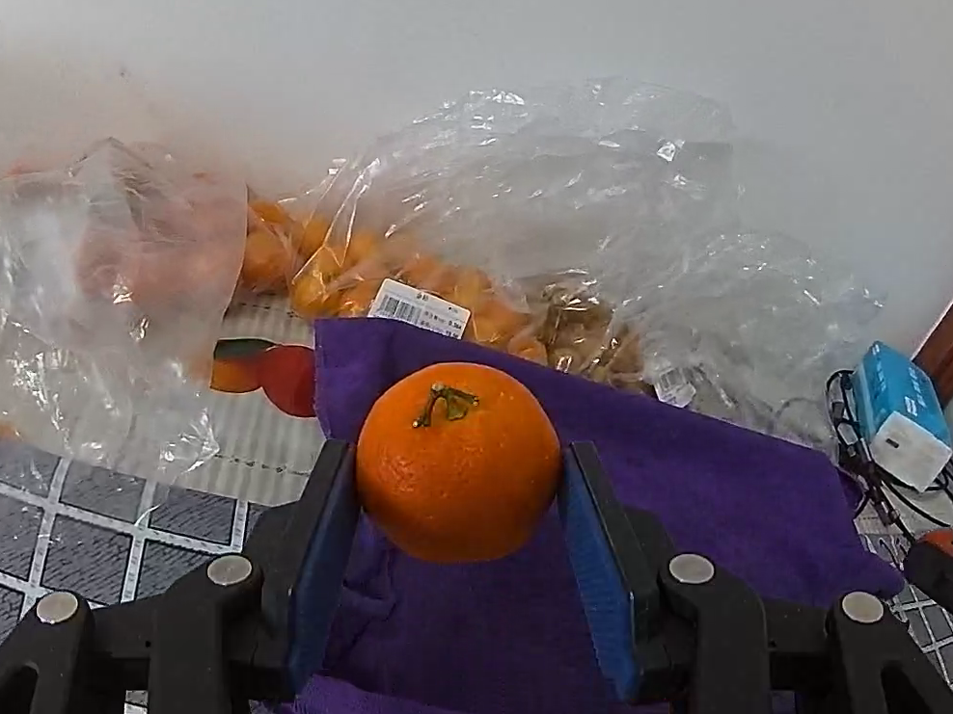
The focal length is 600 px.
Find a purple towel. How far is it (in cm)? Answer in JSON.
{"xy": [710, 486], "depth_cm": 34.5}
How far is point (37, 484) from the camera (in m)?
0.202
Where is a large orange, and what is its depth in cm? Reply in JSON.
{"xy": [456, 457], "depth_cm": 10.0}
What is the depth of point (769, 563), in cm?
30.8
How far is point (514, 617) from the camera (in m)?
0.242
